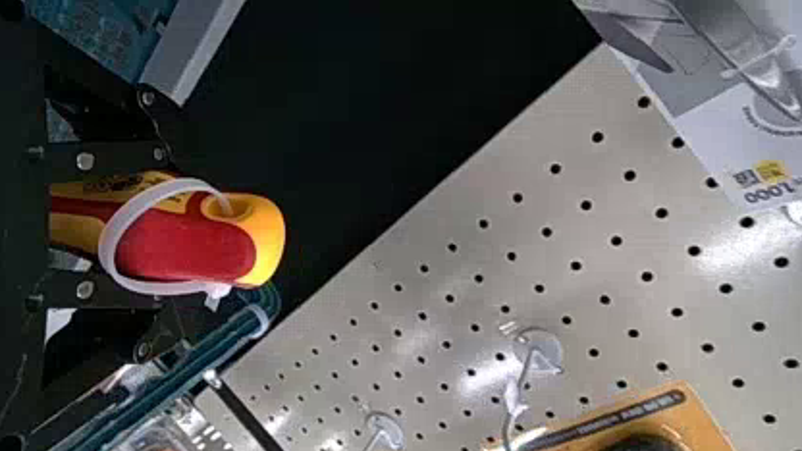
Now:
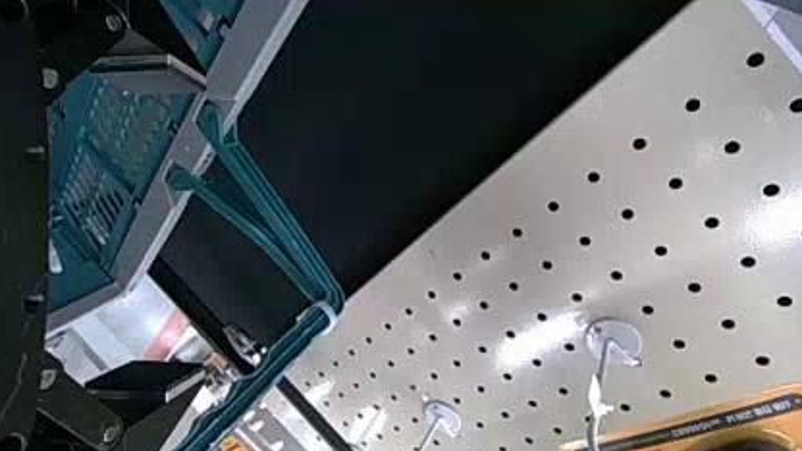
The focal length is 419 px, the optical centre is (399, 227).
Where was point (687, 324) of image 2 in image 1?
[599, 334]
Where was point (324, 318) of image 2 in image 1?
[255, 321]
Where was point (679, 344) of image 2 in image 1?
[593, 352]
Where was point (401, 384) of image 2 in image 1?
[345, 396]
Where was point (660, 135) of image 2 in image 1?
[572, 162]
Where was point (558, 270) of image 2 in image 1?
[488, 284]
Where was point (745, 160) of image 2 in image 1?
[640, 187]
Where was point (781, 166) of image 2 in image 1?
[668, 194]
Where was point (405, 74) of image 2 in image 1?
[356, 98]
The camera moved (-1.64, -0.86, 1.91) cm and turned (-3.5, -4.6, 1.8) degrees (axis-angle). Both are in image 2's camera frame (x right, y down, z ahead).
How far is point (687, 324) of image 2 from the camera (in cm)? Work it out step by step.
In image 1: (599, 334)
Lens distortion: small
Corrected for the turn = (599, 334) rotated by (3.5, 4.6, -1.8) degrees = (642, 304)
Shift in x = 642 − 687 = -45 px
Pixels from centre = 642 − 399 = 243 px
Depth = (focal length × move right − pixels from centre × move ahead) ÷ shift = (419 × (-1.64) − 243 × 1.91) ÷ (-45) = (-687.16 − 464.13) ÷ (-45) = -1151.29 ÷ (-45) = 25.6 cm
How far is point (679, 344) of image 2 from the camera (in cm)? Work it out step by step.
In image 1: (593, 352)
Lens distortion: small
Corrected for the turn = (593, 352) rotated by (3.5, 4.6, -1.8) degrees = (636, 322)
Shift in x = 636 − 679 = -43 px
Pixels from centre = 636 − 399 = 237 px
Depth = (focal length × move right − pixels from centre × move ahead) ÷ shift = (419 × (-1.64) − 237 × 1.91) ÷ (-43) = (-687.16 − 452.67) ÷ (-43) = -1139.83 ÷ (-43) = 26.5 cm
